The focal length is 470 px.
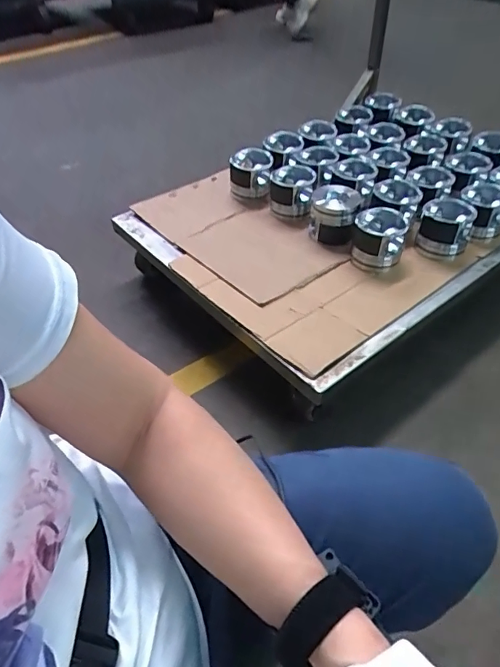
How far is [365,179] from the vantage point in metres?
1.11

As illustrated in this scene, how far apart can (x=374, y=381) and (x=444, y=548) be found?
0.62 m

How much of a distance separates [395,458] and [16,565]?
0.33 metres

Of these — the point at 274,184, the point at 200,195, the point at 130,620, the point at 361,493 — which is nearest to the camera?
the point at 130,620

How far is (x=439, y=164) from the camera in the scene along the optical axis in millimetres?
1225

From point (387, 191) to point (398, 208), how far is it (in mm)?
69

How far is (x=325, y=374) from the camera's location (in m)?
0.83

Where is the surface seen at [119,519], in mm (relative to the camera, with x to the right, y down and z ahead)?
(-99, 141, 357)

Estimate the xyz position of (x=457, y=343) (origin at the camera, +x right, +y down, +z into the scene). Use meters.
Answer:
(0.453, 0.021, 1.025)

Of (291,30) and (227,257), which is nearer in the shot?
(227,257)

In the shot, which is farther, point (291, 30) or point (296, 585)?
point (291, 30)

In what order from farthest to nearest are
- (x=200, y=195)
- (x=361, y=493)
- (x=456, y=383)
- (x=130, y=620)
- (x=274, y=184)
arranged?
1. (x=200, y=195)
2. (x=274, y=184)
3. (x=456, y=383)
4. (x=361, y=493)
5. (x=130, y=620)

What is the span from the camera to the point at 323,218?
41.53 inches

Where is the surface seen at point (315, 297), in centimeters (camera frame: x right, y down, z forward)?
(13.6, -7.5, 98.0)

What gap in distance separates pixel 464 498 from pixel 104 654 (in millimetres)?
304

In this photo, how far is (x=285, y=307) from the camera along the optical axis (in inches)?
36.93

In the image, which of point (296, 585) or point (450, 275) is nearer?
point (296, 585)

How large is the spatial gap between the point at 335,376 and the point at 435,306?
301 mm

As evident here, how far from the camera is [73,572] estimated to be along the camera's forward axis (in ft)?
0.90

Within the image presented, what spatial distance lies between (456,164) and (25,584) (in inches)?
52.58

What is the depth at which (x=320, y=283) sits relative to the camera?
1.03m

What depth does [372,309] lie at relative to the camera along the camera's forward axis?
95.0 centimetres

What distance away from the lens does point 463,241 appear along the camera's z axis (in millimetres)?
1060
